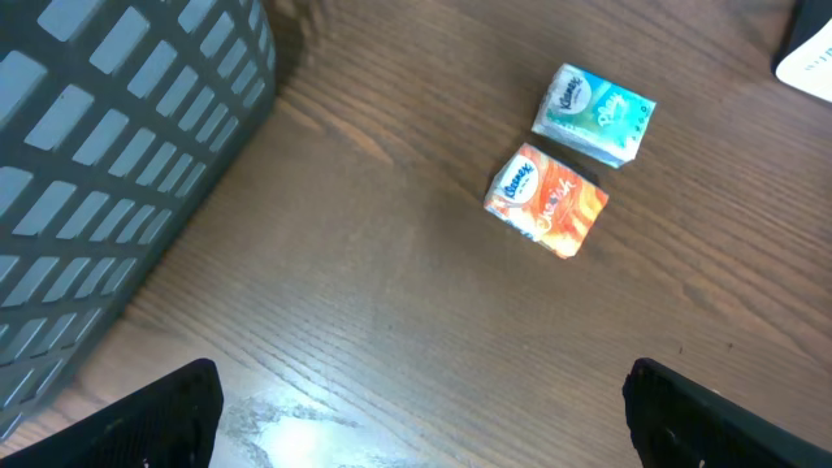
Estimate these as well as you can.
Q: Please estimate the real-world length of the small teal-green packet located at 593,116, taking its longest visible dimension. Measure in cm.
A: About 7.5 cm.
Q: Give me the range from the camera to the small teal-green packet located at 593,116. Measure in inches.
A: About 12.0 in.
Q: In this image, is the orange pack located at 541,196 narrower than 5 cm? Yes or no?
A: No.
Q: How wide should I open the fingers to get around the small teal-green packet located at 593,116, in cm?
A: About 5.3 cm.
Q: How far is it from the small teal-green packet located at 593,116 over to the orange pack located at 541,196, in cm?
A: About 7.2 cm.
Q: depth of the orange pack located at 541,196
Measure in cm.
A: About 29.8 cm.
